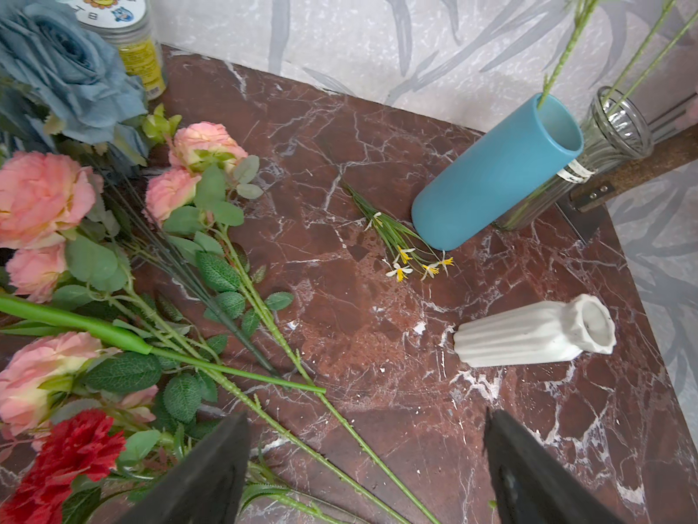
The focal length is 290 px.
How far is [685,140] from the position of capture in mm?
442

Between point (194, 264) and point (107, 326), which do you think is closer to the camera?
point (107, 326)

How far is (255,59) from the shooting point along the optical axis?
46.1cm

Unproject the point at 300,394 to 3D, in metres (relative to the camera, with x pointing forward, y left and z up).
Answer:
(0.330, 0.053, -0.138)

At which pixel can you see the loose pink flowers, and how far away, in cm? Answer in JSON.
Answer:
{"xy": [32, 199], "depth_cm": 21.3}

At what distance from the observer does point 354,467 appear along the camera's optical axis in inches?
12.74

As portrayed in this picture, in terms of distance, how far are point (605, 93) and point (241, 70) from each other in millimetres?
495

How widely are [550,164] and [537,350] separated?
0.178 metres

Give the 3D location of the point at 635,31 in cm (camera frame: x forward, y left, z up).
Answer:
(44.9, -47.3, 35.6)

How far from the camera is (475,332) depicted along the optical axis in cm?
37.2

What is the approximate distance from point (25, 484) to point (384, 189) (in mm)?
435

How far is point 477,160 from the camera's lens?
1.079 ft

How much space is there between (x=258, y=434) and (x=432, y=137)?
51.0 centimetres

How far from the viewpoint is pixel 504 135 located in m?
0.297

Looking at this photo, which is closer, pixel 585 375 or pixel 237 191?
pixel 237 191

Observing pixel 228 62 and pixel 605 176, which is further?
pixel 605 176

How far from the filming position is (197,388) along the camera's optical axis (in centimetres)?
29.2

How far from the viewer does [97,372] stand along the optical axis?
255 mm
